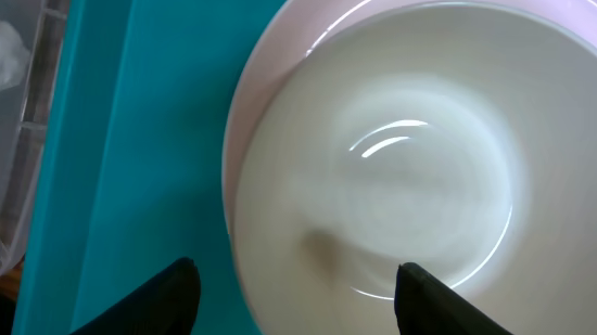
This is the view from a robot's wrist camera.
> Please report the distance between the lens and the teal tray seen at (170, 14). (Unit: cm)
14.4 cm
> In gripper coordinates, how is the white bowl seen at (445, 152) offset from the fingertips in cm?
6.0 cm right; 1.0 cm up; 5.7 cm forward
> Does the teal tray sit on the left-hand side of the gripper in this picture? (Y/N)
Y
> Please tell me if, in the camera image, the end effector must shift up or down to be aimed at the teal tray.
Up
